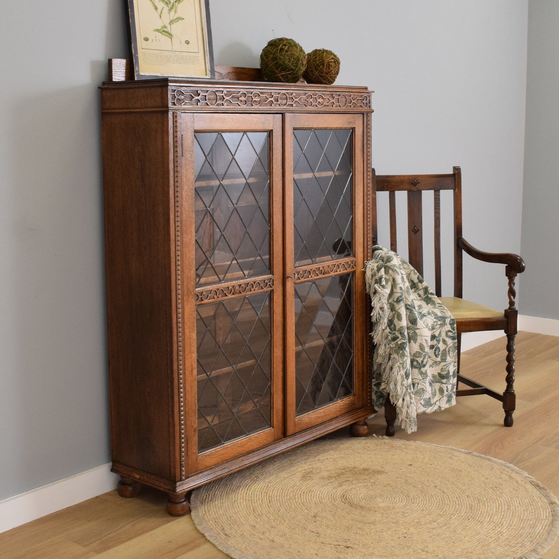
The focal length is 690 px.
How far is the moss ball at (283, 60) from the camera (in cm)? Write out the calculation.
Edge pixels: (259, 59), (306, 59)
True size ~ 15.9 cm
Apparent size = 306 - 259 = 47 px
Distance = focal length * true size / apparent size = 690 * 15.9 / 47 = 233.4 cm
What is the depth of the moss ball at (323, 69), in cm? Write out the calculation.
Edge pixels: (304, 70), (339, 70)
True size ~ 12.8 cm
Apparent size = 339 - 304 = 35 px
Distance = focal length * true size / apparent size = 690 * 12.8 / 35 = 252.3 cm
